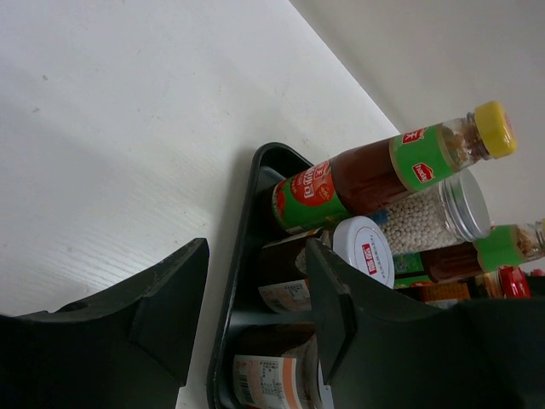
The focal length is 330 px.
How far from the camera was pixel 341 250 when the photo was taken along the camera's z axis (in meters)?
0.21

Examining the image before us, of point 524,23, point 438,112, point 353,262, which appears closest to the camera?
point 353,262

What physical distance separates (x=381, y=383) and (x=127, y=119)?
0.773ft

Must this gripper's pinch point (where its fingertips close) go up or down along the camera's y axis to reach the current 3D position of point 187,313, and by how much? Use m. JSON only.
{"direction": "down", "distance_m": 0.020}

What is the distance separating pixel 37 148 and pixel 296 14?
398 millimetres

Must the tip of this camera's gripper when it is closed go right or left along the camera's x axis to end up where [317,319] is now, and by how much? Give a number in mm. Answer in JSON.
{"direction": "right", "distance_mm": 24}

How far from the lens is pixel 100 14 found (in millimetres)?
247

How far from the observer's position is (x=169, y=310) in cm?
9.6

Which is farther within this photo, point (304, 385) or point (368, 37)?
point (368, 37)

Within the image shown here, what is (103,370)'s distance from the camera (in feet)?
0.20

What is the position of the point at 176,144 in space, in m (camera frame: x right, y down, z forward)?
(-0.070, -0.051, 0.261)

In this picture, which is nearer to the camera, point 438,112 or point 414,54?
point 414,54

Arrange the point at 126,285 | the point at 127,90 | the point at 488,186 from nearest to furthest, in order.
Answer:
1. the point at 126,285
2. the point at 127,90
3. the point at 488,186

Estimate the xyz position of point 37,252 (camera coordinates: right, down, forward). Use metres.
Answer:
(-0.125, 0.024, 0.178)

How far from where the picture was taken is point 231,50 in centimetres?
34.0

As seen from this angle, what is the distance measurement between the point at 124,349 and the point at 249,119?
11.26 inches

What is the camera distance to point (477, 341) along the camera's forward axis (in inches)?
1.38

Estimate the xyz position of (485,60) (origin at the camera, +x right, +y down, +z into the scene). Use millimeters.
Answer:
(334, -226, 500)

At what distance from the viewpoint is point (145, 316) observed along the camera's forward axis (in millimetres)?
78

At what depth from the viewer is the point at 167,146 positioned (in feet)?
0.84

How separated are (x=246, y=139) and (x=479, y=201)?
0.677 feet

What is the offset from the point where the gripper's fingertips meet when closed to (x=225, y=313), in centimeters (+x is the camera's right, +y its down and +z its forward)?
(-2.3, 5.3, 7.3)

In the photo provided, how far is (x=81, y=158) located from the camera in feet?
0.68

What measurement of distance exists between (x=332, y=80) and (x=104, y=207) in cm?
38.3

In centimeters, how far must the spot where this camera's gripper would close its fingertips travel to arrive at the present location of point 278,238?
15.7

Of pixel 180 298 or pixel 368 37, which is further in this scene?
pixel 368 37

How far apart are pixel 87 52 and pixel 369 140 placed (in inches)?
15.54
